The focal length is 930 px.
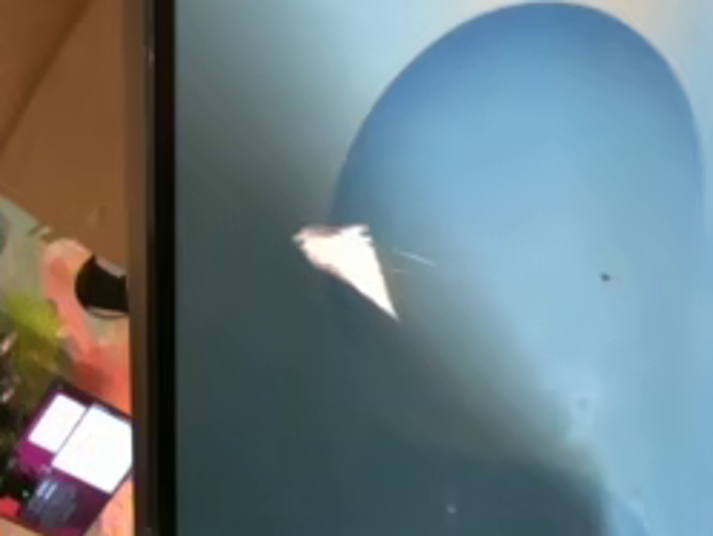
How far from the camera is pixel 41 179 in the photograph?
937mm

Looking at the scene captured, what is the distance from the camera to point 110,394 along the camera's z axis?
2.553 metres

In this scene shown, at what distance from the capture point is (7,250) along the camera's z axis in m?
2.394

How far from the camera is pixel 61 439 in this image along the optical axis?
2.467m

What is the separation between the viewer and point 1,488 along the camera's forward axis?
7.902 ft
